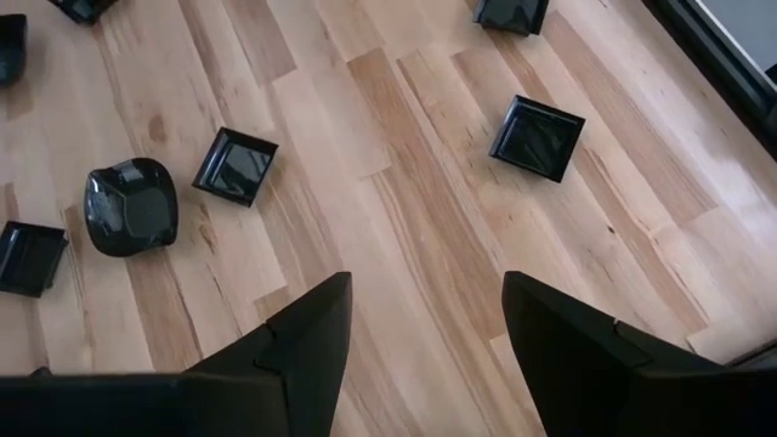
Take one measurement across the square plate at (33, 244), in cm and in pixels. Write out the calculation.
Real size ≈ 6.2 cm
Opposite edges: (24, 294), (36, 226)
Size in pixels = sqrt((36 - 24)^2 + (294 - 226)^2) = 69 px
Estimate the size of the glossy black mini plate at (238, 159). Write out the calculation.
Real size ≈ 6.2 cm
Opposite edges: (221, 197), (249, 136)
Size in pixels = sqrt((249 - 221)^2 + (197 - 136)^2) = 67 px
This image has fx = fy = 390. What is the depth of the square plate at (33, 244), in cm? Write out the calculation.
Distance from the camera = focal length * real size / size in pixels = 390 * 6.2 / 69 = 35.0 cm
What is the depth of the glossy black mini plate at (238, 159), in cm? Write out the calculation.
Distance from the camera = focal length * real size / size in pixels = 390 * 6.2 / 67 = 36.1 cm
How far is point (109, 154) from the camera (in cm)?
38.9
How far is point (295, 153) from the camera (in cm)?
36.8
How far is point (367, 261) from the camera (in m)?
0.34
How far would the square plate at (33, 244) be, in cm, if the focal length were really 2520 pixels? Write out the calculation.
Distance from the camera = focal length * real size / size in pixels = 2520 * 6.2 / 69 = 226.4 cm
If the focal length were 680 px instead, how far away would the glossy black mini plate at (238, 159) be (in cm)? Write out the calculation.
Distance from the camera = focal length * real size / size in pixels = 680 * 6.2 / 67 = 62.9 cm
